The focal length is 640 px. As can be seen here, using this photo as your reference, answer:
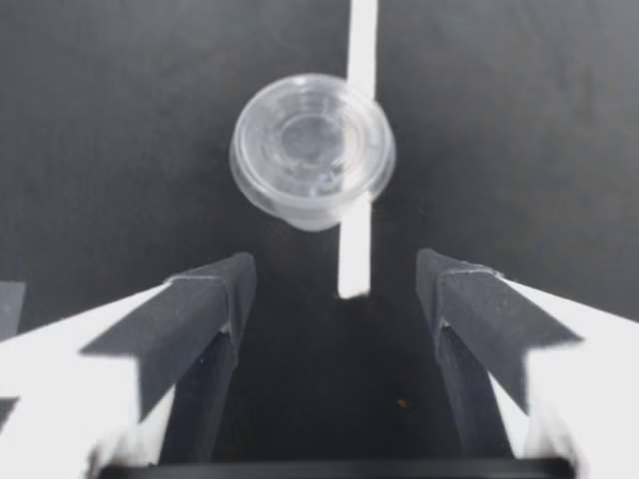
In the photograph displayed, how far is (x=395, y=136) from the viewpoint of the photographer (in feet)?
0.707

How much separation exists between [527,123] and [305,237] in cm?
8.7

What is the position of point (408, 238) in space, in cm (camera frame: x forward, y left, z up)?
(20.2, -2.2, -0.1)

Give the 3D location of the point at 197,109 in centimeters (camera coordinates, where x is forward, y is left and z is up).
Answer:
(21.7, 4.8, 4.3)

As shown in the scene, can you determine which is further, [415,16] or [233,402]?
[415,16]

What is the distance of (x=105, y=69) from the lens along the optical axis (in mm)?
222

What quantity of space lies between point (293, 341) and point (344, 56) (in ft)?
0.342

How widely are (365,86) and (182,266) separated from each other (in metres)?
0.089

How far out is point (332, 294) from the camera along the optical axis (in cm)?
19.4

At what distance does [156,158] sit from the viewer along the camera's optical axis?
0.209 metres

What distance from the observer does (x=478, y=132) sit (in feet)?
0.712

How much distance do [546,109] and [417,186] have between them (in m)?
0.056

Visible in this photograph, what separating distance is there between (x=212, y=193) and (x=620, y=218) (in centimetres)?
13.3

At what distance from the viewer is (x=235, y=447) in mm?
176

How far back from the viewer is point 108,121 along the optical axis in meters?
0.214

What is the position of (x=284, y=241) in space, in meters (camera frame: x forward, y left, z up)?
(0.200, 0.017, -0.002)

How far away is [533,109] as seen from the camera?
0.221m

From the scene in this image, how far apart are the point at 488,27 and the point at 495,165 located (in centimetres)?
5.8

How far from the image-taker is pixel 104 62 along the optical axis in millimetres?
223
